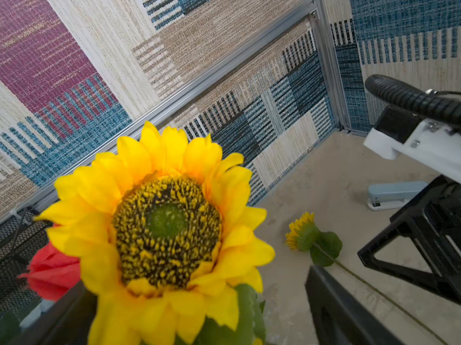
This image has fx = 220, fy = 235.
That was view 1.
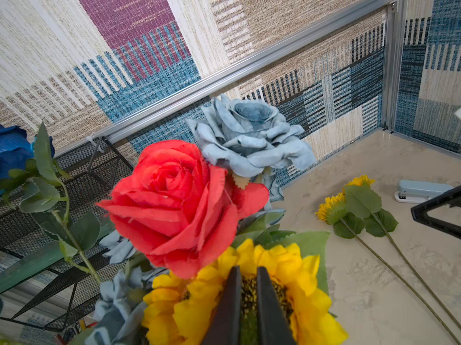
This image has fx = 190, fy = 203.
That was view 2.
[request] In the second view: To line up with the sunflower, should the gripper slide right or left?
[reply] right
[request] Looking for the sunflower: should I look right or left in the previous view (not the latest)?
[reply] right
